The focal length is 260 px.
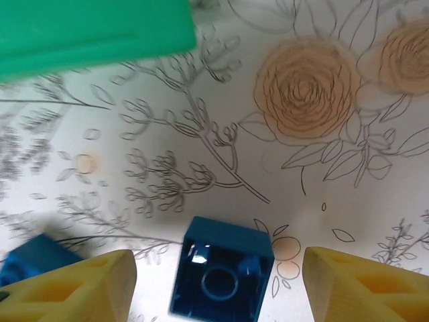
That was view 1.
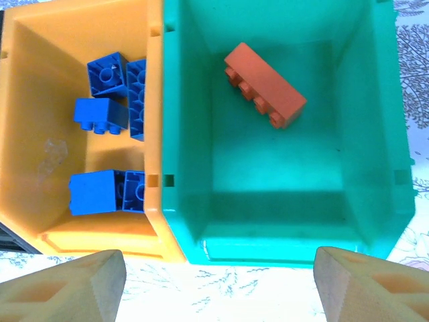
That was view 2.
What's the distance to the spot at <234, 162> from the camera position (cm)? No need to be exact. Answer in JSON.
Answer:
{"estimate_cm": 21}
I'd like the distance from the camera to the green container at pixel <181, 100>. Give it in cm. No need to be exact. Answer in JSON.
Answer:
{"estimate_cm": 15}
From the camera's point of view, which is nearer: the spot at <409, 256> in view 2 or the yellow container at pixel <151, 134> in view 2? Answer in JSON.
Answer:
{"estimate": "yellow container at pixel <151, 134> in view 2"}
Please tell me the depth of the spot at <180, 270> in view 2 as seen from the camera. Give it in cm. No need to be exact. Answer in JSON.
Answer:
{"estimate_cm": 22}
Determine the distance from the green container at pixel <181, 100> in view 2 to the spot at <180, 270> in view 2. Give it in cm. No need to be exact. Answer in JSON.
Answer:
{"estimate_cm": 14}
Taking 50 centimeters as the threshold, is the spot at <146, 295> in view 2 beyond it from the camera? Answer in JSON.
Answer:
{"estimate": false}
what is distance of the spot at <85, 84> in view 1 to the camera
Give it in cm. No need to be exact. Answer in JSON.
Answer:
{"estimate_cm": 11}
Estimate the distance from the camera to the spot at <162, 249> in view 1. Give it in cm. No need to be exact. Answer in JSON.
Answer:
{"estimate_cm": 12}
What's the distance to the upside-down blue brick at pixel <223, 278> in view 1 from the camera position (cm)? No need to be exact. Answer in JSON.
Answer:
{"estimate_cm": 10}
